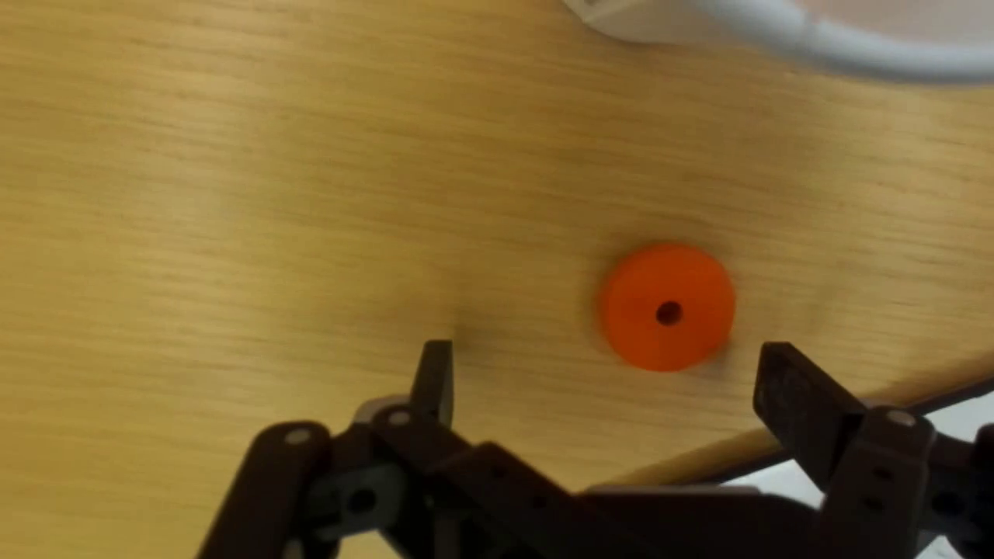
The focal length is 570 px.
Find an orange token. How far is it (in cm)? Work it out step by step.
Location: (668, 293)
Edges: (599, 307), (734, 307)
Size in the image = 734 − 599 = 135 px
True size ≈ 3.6 cm
Depth = focal length × true size / size in the image = 570 × 3.6 / 135 = 15.2 cm
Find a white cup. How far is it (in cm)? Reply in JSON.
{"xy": [891, 39], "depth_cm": 4.7}
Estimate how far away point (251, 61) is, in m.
0.14
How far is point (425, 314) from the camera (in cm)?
16.5
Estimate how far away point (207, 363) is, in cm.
16.9
